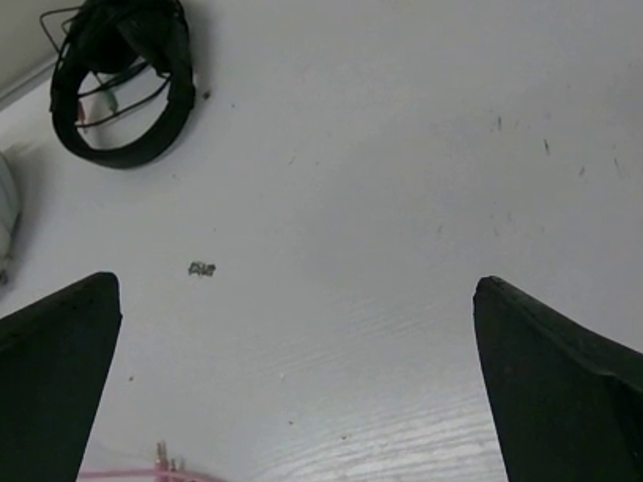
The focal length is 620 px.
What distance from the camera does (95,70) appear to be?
0.623m

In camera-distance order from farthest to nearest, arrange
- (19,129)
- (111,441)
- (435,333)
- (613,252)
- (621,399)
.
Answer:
(19,129) → (111,441) → (435,333) → (613,252) → (621,399)

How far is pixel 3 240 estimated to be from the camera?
630mm

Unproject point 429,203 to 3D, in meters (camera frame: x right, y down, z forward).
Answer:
(0.074, -0.026, 0.427)

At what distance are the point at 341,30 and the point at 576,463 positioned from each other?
46.7 cm

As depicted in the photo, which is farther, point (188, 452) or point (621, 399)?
point (188, 452)

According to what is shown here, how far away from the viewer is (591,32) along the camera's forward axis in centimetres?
40.0

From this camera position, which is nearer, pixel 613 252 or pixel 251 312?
pixel 613 252

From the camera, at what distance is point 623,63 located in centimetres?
38.5

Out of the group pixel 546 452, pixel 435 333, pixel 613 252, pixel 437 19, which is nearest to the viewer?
pixel 546 452

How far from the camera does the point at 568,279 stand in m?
0.368

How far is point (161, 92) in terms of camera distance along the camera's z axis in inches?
23.77

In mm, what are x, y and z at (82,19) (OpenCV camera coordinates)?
(-232, -215, 587)

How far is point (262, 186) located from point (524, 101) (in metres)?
0.213

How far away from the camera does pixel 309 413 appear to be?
1.415 feet

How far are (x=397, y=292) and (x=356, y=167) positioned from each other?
0.103m

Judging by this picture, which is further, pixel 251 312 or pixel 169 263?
pixel 169 263

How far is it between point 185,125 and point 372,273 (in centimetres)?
25.1

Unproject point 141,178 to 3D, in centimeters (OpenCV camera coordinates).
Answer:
(-17.2, -5.9, 58.4)

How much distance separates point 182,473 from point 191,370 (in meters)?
0.075

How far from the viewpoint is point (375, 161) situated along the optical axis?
0.458 metres

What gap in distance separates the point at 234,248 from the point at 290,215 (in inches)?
2.25

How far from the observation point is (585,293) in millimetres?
362
